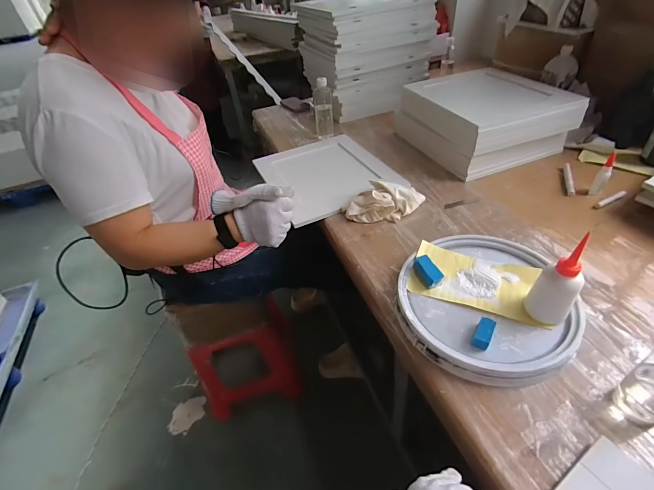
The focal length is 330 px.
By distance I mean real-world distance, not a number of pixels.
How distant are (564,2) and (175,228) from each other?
1181 millimetres

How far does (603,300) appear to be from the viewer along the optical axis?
548mm

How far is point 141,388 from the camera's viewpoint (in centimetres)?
136.0

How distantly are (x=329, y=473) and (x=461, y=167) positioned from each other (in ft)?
3.60

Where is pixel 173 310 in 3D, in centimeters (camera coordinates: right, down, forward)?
(-40.4, 17.5, 87.9)

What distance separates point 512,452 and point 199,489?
116.7cm

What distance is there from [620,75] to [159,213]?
1280mm

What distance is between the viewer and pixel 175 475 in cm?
115.8

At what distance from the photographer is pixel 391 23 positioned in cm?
110.5

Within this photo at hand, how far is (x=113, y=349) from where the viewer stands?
4.983 ft

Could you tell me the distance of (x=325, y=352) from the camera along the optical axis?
1.33m

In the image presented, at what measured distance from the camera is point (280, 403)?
1.30m

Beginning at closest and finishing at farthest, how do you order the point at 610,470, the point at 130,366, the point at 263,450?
the point at 610,470, the point at 263,450, the point at 130,366

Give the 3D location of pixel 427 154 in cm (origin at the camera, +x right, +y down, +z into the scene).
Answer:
(30.7, -27.5, 99.5)

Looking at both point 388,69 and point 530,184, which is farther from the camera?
point 388,69

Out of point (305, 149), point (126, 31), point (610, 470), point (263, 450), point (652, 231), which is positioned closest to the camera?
point (610, 470)

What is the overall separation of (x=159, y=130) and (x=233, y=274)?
0.38 metres

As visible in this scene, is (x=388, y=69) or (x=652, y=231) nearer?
(x=652, y=231)

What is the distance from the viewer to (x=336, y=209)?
82.8cm

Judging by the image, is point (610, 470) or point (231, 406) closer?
point (610, 470)

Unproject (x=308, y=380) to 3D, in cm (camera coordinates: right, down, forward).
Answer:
(-7.4, 54.6, 131.4)

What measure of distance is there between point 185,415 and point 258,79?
1.98 m

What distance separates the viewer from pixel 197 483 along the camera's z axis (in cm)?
115.5
